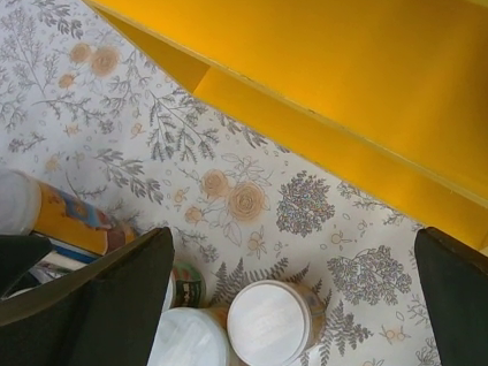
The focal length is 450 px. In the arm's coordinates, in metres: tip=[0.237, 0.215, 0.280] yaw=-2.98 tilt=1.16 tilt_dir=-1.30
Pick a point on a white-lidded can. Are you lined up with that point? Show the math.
White-lidded can: at (275, 315)
Spot straight below the gripper: (376, 275)
Offset right in the picture ≈ -0.069 m
Offset up in the picture ≈ -0.032 m
Picture right, in the arm's axes = (cos(yaw), sin(yaw)) = (cos(-2.98), sin(-2.98)) = (-0.987, -0.161)
Picture up, in the arm's axes = (-sin(yaw), cos(yaw)) = (0.161, -0.987)
Move = offset right * picture right + offset up * picture up = -0.069 * (-0.987, -0.161) + (-0.032) * (0.161, -0.987) = (0.063, 0.043) m
New position = tip + move = (0.237, 0.215) + (0.063, 0.043) = (0.300, 0.258) m
Distance to move = sqrt(0.063^2 + 0.043^2) = 0.076 m
Lined up (within 0.02 m)? 0.076 >= 0.02, so no
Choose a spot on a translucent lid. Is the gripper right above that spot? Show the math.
Translucent lid: at (191, 350)
Spot straight below the gripper: (376, 275)
Offset right in the picture ≈ -0.132 m
Offset up in the picture ≈ -0.058 m
Picture right, in the arm's axes = (cos(yaw), sin(yaw)) = (cos(-2.98), sin(-2.98)) = (-0.987, -0.161)
Picture up, in the arm's axes = (-sin(yaw), cos(yaw)) = (0.161, -0.987)
Move = offset right * picture right + offset up * picture up = -0.132 * (-0.987, -0.161) + (-0.058) * (0.161, -0.987) = (0.121, 0.078) m
New position = tip + move = (0.237, 0.215) + (0.121, 0.078) = (0.358, 0.293) m
Distance to move = sqrt(0.121^2 + 0.078^2) = 0.144 m
Lined up (within 0.02 m)? 0.144 >= 0.02, so no
